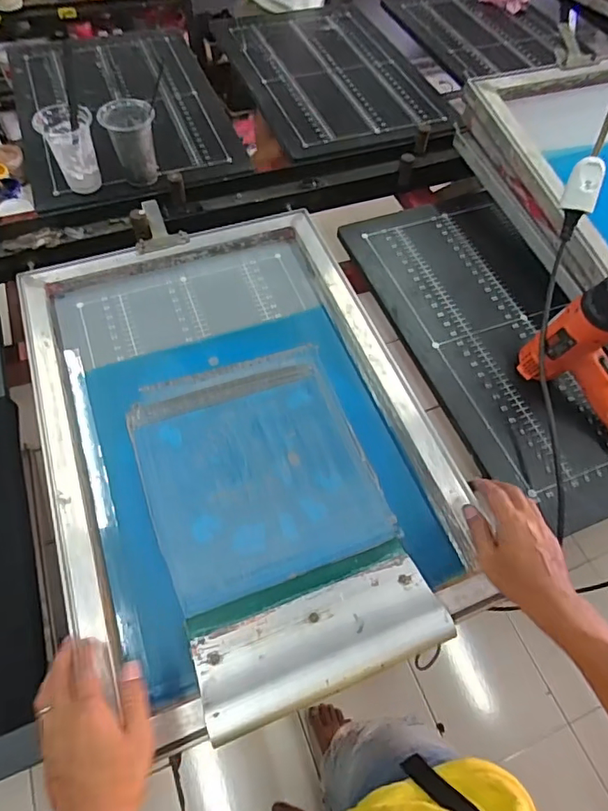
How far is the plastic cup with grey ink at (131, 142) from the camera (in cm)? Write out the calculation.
Opposite edges: (127, 98), (133, 185)
Physical size ~ 15.3 cm
Size in pixels = sqrt((133 - 127)**2 + (185 - 98)**2) = 87 px
Focal length ~ 500 px
Distance from the camera = focal length * physical size / size in pixels = 500 * 15.3 / 87 = 87.9 cm
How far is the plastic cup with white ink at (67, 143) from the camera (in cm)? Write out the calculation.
Opposite edges: (46, 106), (98, 191)
Physical size ~ 16.9 cm
Size in pixels = sqrt((98 - 46)**2 + (191 - 106)**2) = 100 px
Distance from the camera = focal length * physical size / size in pixels = 500 * 16.9 / 100 = 84.5 cm
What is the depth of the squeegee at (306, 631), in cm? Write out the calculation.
Opposite edges: (199, 696), (434, 593)
Physical size ~ 26.3 cm
Size in pixels = sqrt((434 - 199)**2 + (696 - 593)**2) = 257 px
Distance from the camera = focal length * physical size / size in pixels = 500 * 26.3 / 257 = 51.2 cm
